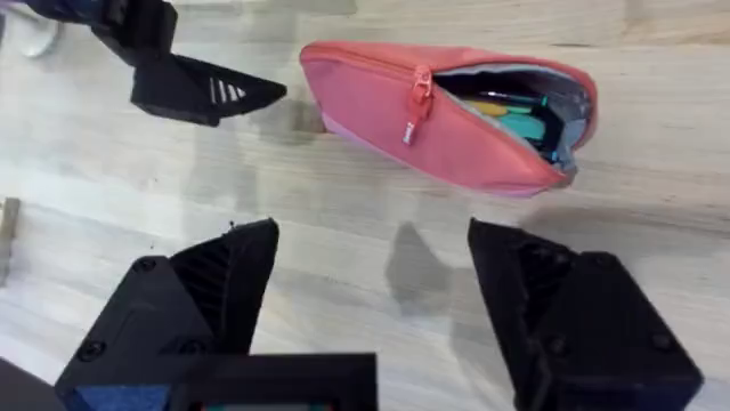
Looking at this photo, is the pink bag or the table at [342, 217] farther from where the picture was taken?
Answer:
the table
How long is the pink bag from one end to the other?
Answer:
approximately 22.3cm
Distance of the dark pen at [551, 127] from the lens?
Answer:
approximately 30.6cm
To grasp the pink bag, what opening width is needed?
Answer:
approximately 9.8cm
